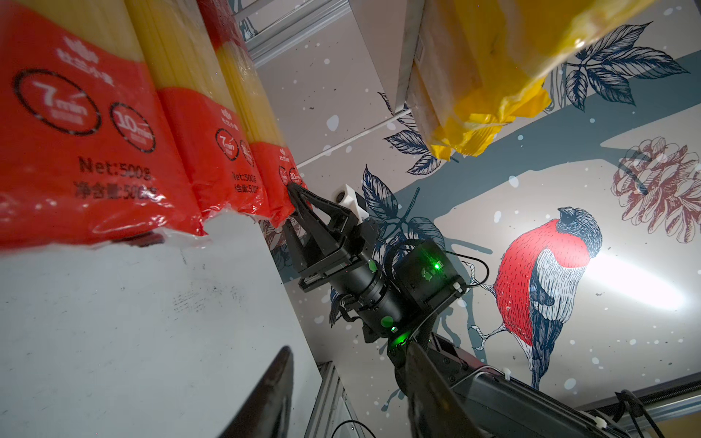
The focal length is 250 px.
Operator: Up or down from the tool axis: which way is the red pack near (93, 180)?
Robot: up
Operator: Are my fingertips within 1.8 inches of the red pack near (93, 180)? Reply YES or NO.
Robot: NO
